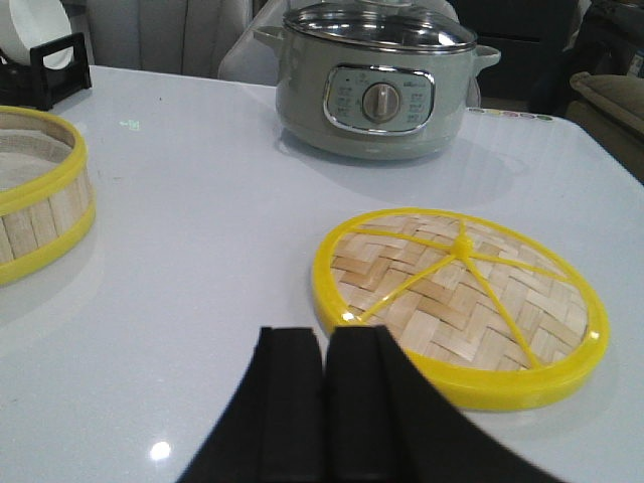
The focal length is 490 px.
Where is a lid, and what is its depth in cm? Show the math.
Position in the image: (462, 302)
Edge pixels: (333, 230), (588, 375)
Apparent size = sqrt((588 - 333)^2 + (375 - 230)^2) = 293 px
Physical size ≈ 21.4 cm
Distance from the camera = focal length * physical size / apparent size = 490 * 21.4 / 293 = 35.8 cm
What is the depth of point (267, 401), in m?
0.088
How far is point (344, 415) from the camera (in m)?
0.086
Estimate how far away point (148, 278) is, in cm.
38.5
